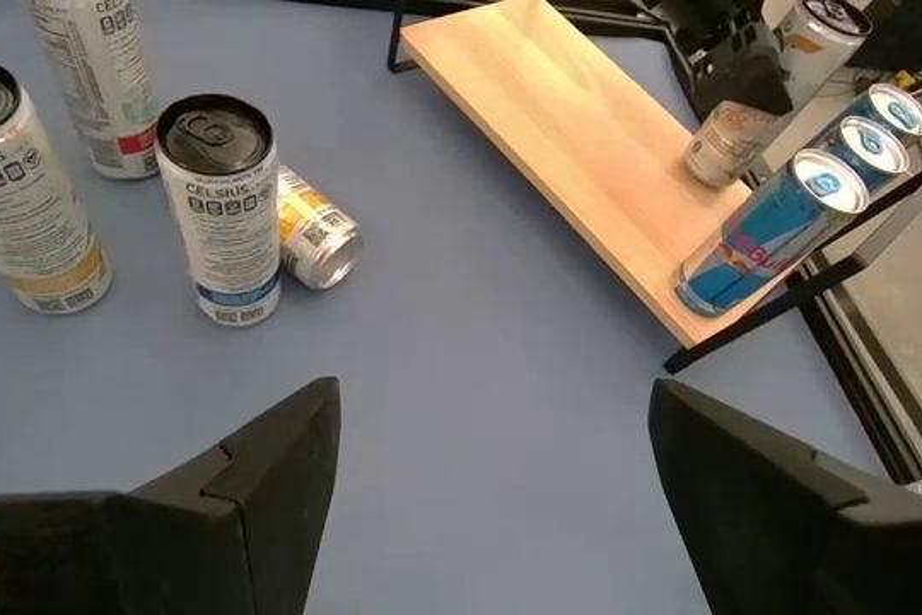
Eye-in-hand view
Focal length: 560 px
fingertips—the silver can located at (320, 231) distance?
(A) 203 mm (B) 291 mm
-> B
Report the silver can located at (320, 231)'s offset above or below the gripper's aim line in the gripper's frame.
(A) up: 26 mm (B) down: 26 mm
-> B
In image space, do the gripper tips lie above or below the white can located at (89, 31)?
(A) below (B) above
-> A
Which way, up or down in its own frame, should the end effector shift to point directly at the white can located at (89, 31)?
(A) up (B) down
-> A
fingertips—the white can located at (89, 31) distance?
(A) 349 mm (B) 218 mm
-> A
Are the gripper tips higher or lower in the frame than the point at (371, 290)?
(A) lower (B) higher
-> A
